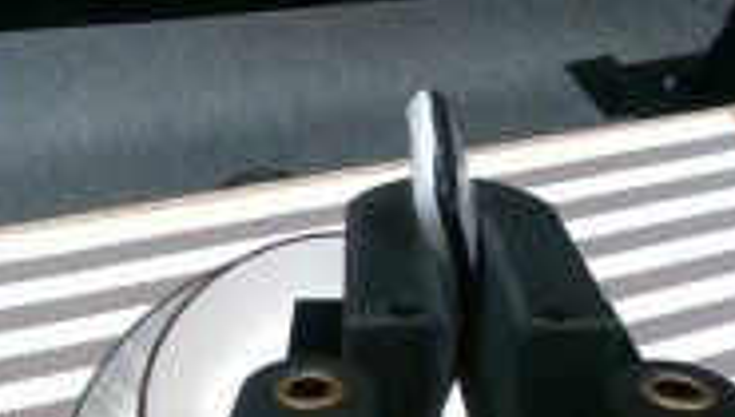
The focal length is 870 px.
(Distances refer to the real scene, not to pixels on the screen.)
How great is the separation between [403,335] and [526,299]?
0.01m

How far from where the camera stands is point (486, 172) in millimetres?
400

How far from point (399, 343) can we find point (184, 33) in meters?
1.44

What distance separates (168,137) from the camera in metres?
1.28

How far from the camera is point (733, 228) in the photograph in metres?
0.39

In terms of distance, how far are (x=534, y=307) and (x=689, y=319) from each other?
0.978 ft

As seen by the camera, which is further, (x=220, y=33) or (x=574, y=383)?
(x=220, y=33)

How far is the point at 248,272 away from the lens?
0.26m

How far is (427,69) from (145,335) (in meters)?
1.19

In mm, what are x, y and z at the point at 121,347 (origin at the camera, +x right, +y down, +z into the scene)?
(-80, 45, 279)

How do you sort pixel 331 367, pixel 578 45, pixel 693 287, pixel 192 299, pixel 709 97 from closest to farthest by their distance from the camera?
pixel 331 367 → pixel 192 299 → pixel 693 287 → pixel 709 97 → pixel 578 45

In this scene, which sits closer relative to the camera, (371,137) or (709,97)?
(371,137)

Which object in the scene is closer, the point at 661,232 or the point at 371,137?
the point at 661,232

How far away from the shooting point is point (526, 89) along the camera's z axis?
4.637 ft

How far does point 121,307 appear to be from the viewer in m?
0.33

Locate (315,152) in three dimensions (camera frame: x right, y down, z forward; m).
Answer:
(-0.077, -0.082, 1.280)

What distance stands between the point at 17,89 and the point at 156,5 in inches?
10.04

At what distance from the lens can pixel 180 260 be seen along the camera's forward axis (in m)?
0.35

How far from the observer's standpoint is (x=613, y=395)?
0.230 ft

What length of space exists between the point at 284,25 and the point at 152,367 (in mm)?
1308

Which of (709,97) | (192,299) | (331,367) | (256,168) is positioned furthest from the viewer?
(709,97)

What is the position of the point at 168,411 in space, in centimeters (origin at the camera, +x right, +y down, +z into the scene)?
(-5.2, 5.3, 22.6)

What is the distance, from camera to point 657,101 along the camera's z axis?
1397 mm
